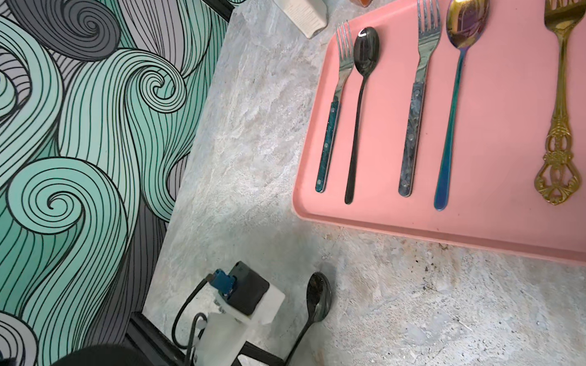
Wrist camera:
### What depth does the camera see point (x=2, y=248) at?
About 50.8 cm

### How far into the scene is point (x=74, y=254), counting from the camera?
About 57.2 cm

### Tell me the distance from the viewpoint to point (x=456, y=90).
About 24.6 cm

### Point (x=451, y=364) further away than point (x=230, y=59)? Write 1 for yes and 0 for no.
0

### distance from camera to point (x=28, y=107)?
About 53.9 cm

### How far away does point (x=333, y=76) sit from the point where this was shot?
About 37.2 cm

